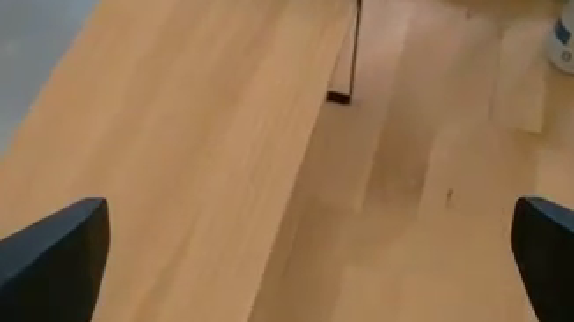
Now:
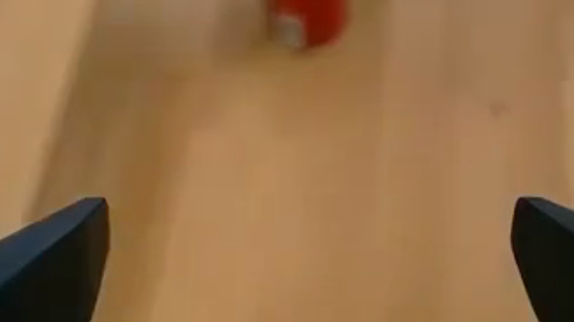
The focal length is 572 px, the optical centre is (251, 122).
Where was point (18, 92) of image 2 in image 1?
[235, 222]
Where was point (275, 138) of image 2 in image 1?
[423, 281]
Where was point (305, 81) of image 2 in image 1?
[453, 230]
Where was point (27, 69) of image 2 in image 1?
[243, 203]
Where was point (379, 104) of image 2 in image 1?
hidden
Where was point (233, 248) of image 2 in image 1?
out of view
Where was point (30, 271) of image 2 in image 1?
on the gripper
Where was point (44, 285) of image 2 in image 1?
on the gripper
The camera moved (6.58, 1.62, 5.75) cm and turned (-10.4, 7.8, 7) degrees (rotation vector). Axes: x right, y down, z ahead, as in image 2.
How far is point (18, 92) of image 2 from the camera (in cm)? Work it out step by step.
Same point in image 1: (235, 222)
Lens distortion: small
With the camera's turn undone = (235, 222) rotated by (10.4, -7.8, -7) degrees = (163, 124)
Disparity in x = 163 − 18 = 145 px
Pixels from centre = 163 − 251 = -88 px
Depth = (focal length × move right − pixels from centre × move ahead) / disparity = (572 × 6.58 − (-88) × 5.75) / 145 = (3763.76 − (-506)) / 145 = 4269.76 / 145 = 29.4 cm
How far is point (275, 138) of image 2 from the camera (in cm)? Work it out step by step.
Same point in image 1: (423, 281)
Lens distortion: small
With the camera's turn undone = (423, 281) rotated by (10.4, -7.8, -7) degrees = (348, 154)
Disparity in x = 348 − 275 = 73 px
Pixels from centre = 348 − 251 = 97 px
Depth = (focal length × move right − pixels from centre × move ahead) / disparity = (572 × 6.58 − 97 × 5.75) / 73 = (3763.76 − 557.75) / 73 = 3206.01 / 73 = 43.9 cm
